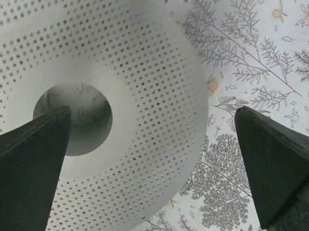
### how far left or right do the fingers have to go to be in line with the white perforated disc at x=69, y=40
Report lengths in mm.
left by 57 mm

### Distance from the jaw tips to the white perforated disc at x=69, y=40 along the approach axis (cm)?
6.2 cm

